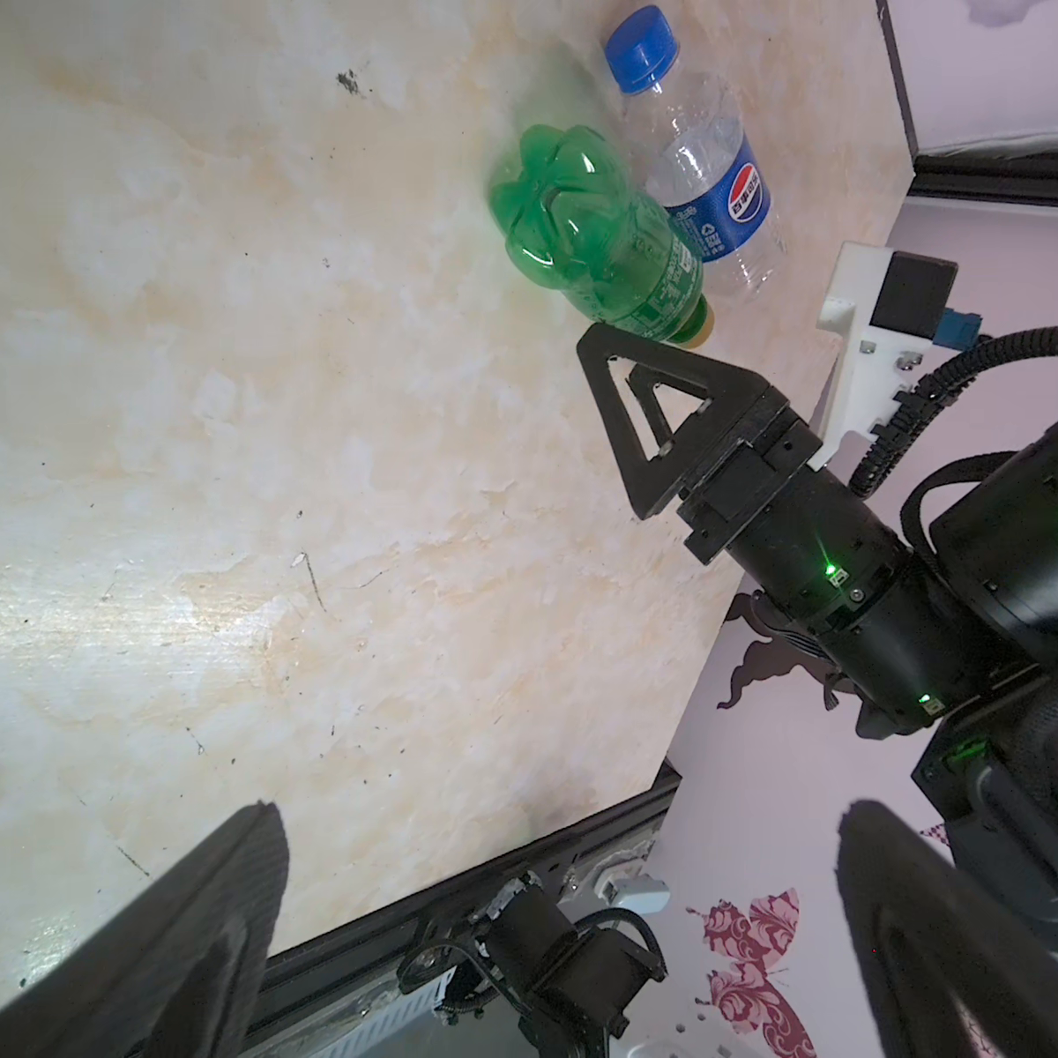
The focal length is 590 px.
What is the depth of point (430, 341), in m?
0.28
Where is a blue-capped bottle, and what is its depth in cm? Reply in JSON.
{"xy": [684, 134], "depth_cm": 29.6}
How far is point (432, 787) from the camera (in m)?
0.40
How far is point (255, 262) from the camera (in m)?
0.21
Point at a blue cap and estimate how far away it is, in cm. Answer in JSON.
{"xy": [644, 41], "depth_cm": 26.8}
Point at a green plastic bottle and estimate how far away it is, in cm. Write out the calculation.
Position in the image: (596, 244)
Edge pixels: (551, 287), (655, 202)
Size in the image = sqrt((655 - 551)^2 + (287 - 202)^2) = 134 px
True size: about 6.1 cm
Depth = focal length * true size / size in the image = 590 * 6.1 / 134 = 26.9 cm
